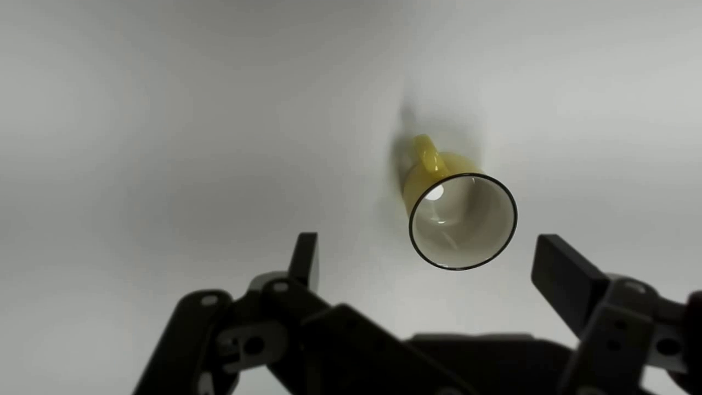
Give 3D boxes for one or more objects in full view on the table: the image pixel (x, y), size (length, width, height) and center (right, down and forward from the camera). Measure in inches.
1. yellow mug: [462, 217], [4.3, 3.8, 3.7], [4.0, -0.1, 15.4] in

